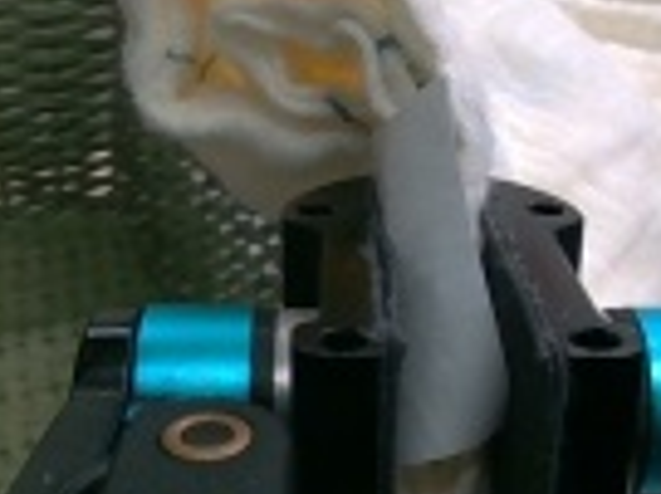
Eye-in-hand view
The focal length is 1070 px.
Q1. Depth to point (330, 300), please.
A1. 3.3 inches

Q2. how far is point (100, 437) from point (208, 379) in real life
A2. 0.4 inches

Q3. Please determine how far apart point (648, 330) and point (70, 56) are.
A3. 15.3 inches

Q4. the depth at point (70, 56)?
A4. 17.3 inches

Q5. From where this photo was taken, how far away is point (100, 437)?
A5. 3.0 inches

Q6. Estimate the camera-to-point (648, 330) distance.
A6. 3.3 inches

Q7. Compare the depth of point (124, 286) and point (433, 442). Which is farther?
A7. Point (124, 286)

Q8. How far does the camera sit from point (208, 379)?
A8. 3.2 inches

